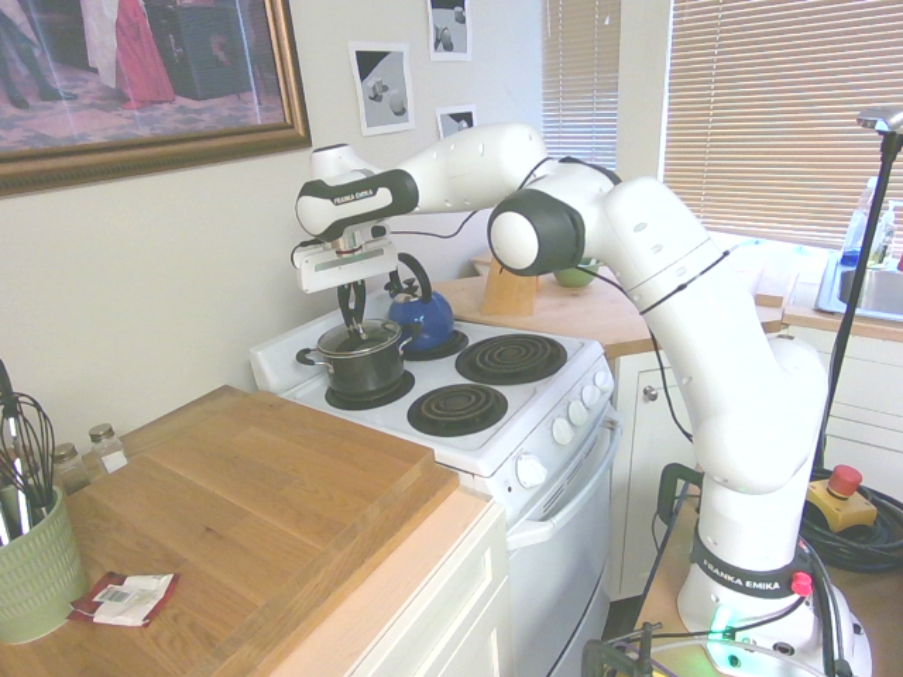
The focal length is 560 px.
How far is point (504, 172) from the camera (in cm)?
69.7
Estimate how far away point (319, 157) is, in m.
0.954
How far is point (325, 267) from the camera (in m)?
1.053
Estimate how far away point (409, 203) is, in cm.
78.0
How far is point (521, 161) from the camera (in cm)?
69.1
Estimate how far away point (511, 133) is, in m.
0.692
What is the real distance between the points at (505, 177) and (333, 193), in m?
0.282
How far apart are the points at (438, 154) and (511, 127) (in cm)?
11.3
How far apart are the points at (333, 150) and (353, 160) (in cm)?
3.7
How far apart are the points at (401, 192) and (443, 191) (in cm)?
5.9
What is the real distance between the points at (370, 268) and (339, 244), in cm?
9.5
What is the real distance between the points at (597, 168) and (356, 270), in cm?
52.3
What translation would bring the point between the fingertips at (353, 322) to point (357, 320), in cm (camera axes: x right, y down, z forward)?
1.0, -0.3, -1.0
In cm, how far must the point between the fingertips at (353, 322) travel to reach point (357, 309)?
3.4
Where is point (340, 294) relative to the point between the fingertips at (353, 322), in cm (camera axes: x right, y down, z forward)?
-1.5, -5.3, -5.3
